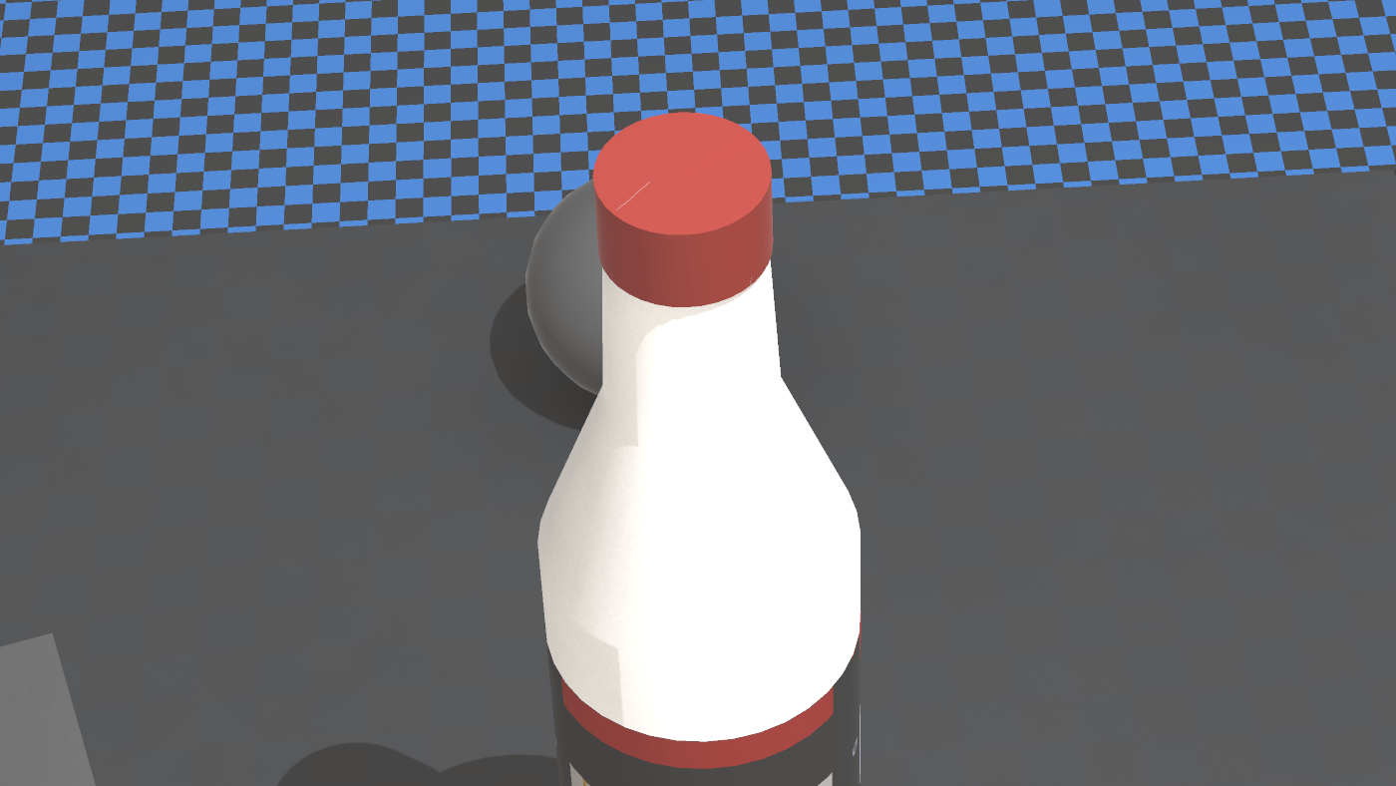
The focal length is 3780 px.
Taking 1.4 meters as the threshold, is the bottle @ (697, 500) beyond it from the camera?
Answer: no
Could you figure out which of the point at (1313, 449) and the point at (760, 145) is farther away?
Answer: the point at (1313, 449)
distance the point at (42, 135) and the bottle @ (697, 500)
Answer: approx. 1.473 meters
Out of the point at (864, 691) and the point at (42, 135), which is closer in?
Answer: the point at (864, 691)
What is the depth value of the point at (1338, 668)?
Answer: approx. 0.852 meters
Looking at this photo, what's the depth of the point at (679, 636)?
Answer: approx. 0.679 meters
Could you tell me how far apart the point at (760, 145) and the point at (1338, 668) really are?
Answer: approx. 0.273 meters
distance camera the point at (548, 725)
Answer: approx. 0.847 meters
